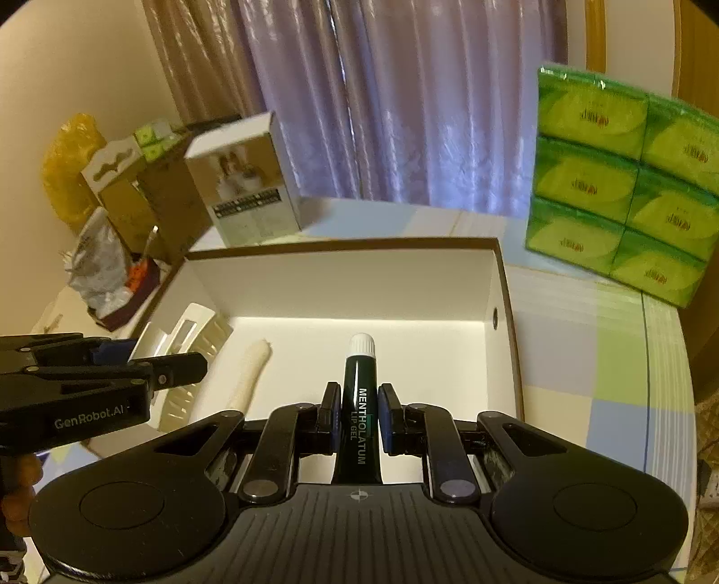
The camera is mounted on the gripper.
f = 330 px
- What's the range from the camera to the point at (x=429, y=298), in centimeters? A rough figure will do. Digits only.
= 34
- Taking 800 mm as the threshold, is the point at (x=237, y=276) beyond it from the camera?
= No
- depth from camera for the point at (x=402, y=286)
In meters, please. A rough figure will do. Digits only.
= 0.33
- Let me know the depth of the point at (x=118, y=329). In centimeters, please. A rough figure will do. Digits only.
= 89
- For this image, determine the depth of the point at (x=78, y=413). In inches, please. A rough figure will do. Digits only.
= 3
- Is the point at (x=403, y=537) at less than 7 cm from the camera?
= Yes
